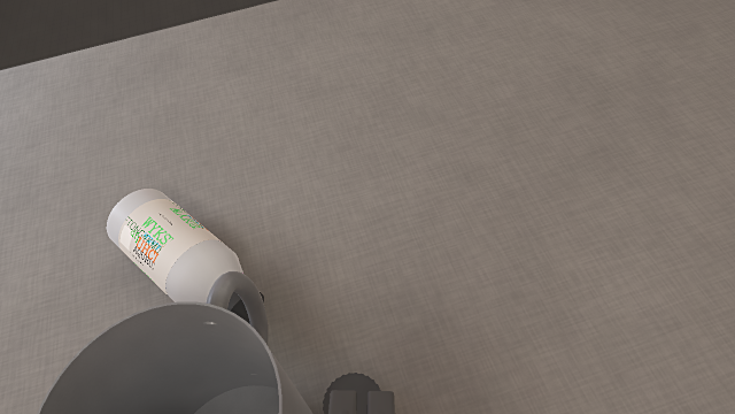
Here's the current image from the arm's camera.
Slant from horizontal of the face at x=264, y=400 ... 0°
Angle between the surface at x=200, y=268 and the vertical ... 66°
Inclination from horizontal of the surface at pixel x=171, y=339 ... 90°
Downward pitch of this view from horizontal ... 54°
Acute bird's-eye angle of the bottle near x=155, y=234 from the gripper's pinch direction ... 40°
